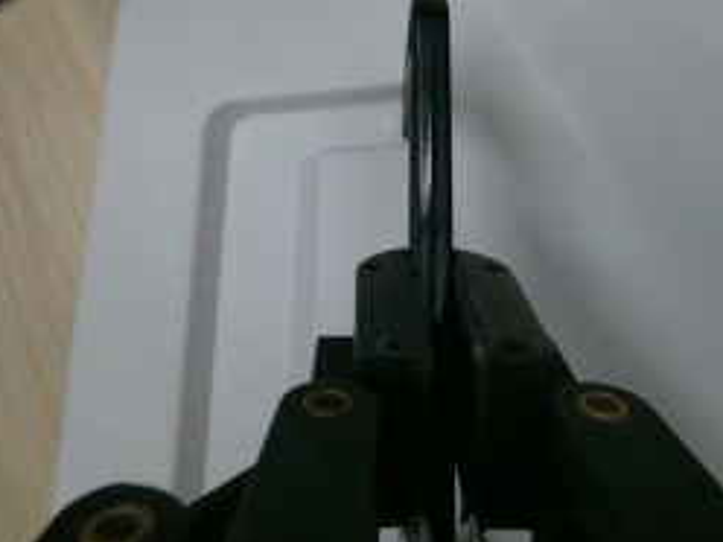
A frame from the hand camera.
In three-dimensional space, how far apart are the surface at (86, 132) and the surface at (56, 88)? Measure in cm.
2.1 centimetres.
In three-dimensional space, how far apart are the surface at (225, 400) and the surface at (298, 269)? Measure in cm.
3.7 centimetres.
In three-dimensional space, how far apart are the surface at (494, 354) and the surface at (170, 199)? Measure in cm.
11.6 centimetres.
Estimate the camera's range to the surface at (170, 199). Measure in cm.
16.6 centimetres.
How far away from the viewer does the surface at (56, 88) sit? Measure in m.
0.213 metres.
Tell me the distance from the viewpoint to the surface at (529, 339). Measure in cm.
7.9 centimetres.
